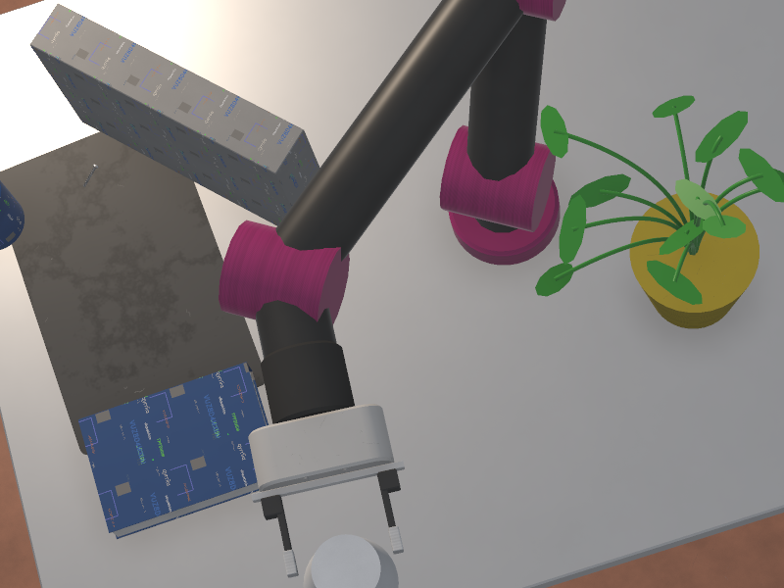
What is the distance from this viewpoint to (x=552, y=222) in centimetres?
202.4

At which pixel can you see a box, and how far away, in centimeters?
(176, 116), 193.6 centimeters

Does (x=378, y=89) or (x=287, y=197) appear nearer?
(x=378, y=89)

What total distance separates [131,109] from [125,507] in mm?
386

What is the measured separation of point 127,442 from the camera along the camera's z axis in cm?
200.9

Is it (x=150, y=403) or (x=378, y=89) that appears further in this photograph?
(x=150, y=403)

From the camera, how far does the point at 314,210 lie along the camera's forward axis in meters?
1.77

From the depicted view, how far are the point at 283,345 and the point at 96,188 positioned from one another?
46.2cm

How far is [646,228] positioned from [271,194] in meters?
0.36

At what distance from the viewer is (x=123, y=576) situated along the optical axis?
6.560ft

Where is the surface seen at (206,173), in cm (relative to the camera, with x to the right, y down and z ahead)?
(-18.7, -12.1, 206.0)

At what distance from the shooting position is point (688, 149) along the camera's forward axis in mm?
2066

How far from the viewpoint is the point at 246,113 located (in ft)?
6.32

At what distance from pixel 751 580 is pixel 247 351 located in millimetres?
899

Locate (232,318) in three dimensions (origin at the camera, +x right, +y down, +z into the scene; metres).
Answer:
(-0.161, 0.025, 2.068)

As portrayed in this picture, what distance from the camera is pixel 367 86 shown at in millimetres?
2132

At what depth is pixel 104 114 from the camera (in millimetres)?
2070

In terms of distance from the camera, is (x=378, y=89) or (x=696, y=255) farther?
(x=696, y=255)
